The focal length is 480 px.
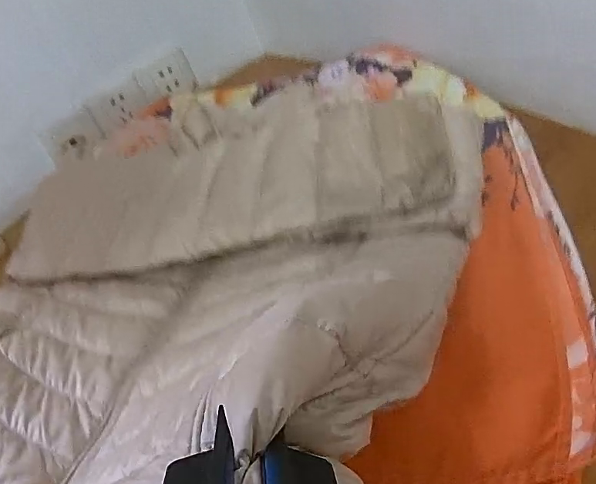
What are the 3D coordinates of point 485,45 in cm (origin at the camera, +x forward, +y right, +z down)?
(44.7, 20.1, -21.2)

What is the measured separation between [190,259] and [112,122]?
453 millimetres

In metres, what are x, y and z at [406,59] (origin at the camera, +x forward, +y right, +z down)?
(0.501, 0.125, -0.207)

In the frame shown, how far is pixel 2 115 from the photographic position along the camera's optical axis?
1.891ft

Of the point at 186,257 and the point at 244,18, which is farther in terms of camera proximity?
the point at 244,18

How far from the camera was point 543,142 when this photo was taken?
405 mm

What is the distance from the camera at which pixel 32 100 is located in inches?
23.47

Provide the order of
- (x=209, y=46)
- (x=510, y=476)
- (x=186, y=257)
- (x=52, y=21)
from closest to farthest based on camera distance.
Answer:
(x=510, y=476) < (x=186, y=257) < (x=52, y=21) < (x=209, y=46)

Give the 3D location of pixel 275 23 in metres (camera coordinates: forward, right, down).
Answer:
(0.704, -0.027, -0.351)

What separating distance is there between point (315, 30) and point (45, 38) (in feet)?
1.27

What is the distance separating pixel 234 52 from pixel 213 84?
0.225 feet

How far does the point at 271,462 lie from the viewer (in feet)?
0.30

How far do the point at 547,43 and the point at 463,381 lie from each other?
341mm

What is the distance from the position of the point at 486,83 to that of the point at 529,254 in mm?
273

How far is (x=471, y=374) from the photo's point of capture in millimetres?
241

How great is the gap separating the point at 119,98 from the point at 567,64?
23.69 inches

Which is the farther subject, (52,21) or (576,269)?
(52,21)

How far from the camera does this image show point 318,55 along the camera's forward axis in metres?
0.68

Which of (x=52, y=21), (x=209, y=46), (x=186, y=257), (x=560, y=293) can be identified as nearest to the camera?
(x=560, y=293)

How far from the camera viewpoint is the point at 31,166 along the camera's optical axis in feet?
2.07

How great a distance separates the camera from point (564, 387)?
216 millimetres

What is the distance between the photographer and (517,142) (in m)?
0.38

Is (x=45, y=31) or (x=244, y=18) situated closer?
(x=45, y=31)
